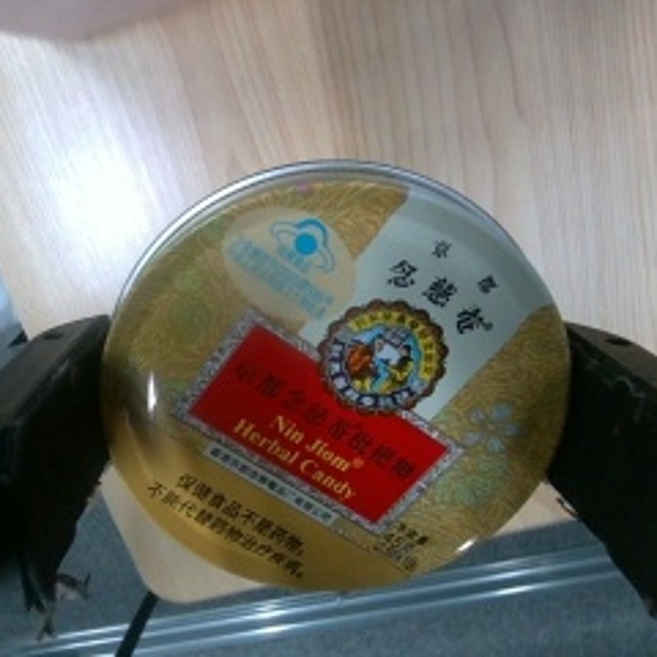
> How far should the jaws open to grab the round gold candy tin seen at (335,349)? [mm] Return JSON.
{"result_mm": 66}
> I want to know how far the round gold candy tin seen at (335,349) is from the camera. [mm] Return JSON.
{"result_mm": 82}
